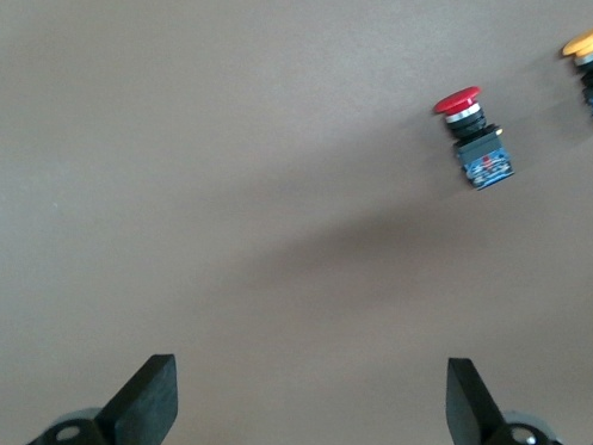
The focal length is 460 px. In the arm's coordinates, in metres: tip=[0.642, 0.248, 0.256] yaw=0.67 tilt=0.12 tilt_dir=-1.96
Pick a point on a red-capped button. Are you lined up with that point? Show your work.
Red-capped button: at (458, 102)
Where the gripper would land: (362, 217)
Error right in the image ~ 0.078 m
Error up in the image ~ 0.100 m
Image right, in the arm's axes = (cos(yaw), sin(yaw)) = (cos(0.67), sin(0.67)) = (0.784, 0.621)
Image up, in the arm's axes = (-sin(yaw), cos(yaw)) = (-0.621, 0.784)
Move = error right * image right + error up * image up = 0.078 * (0.784, 0.621) + 0.100 * (-0.621, 0.784) = (-0.001, 0.127) m
New position = tip + move = (0.642, 0.248) + (-0.001, 0.127) = (0.641, 0.375) m
Distance to move = sqrt((-0.001)**2 + 0.127**2) = 0.127 m
Lined up (within 0.02 m)? 0.127 >= 0.02, so no
